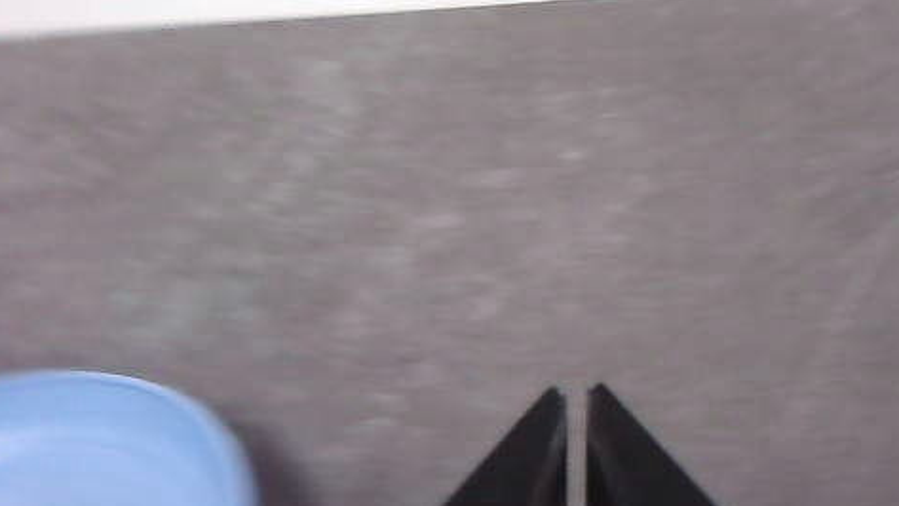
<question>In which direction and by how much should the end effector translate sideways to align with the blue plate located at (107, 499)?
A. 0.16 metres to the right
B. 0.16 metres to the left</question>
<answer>B</answer>
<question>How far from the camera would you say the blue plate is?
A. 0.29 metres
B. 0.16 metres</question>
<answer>A</answer>
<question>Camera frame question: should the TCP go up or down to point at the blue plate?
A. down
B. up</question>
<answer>A</answer>
